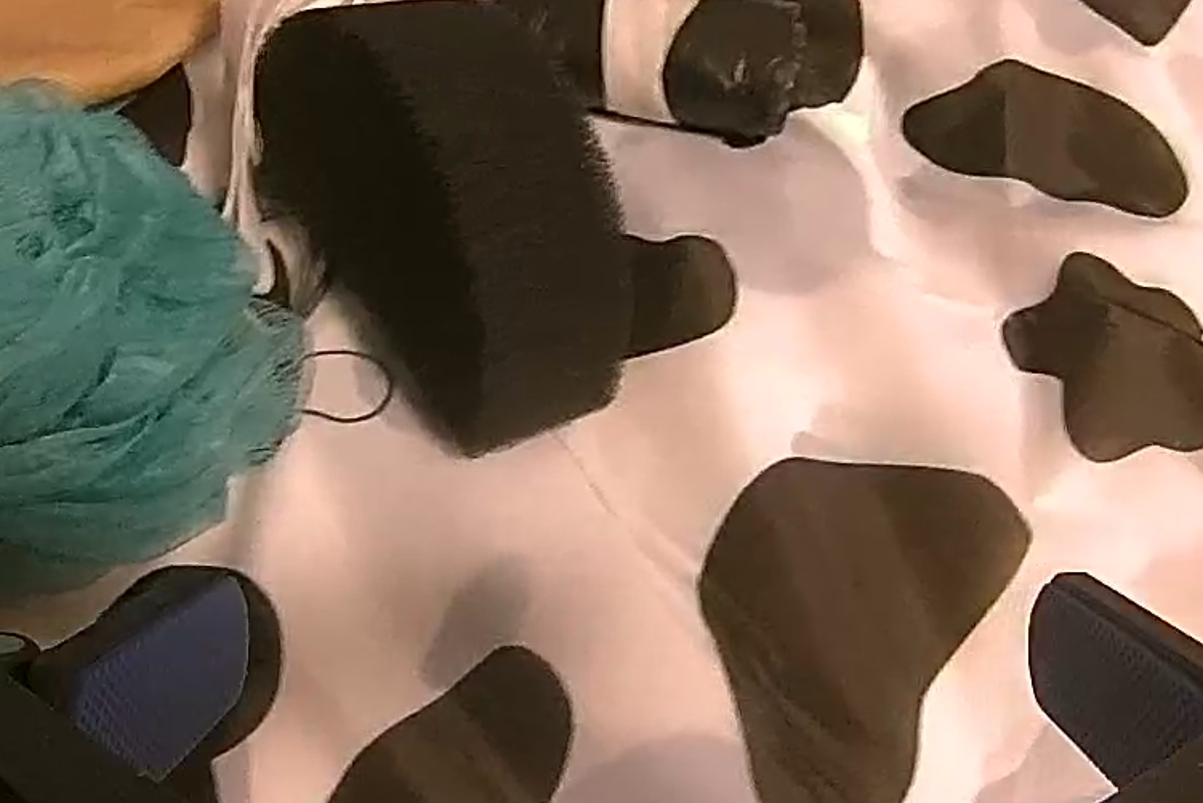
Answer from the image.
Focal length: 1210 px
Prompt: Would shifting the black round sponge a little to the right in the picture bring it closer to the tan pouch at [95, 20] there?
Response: No

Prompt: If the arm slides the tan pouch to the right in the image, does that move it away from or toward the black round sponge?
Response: Toward

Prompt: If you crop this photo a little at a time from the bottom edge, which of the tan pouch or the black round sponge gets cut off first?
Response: The black round sponge

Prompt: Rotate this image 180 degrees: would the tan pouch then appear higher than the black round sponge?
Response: No

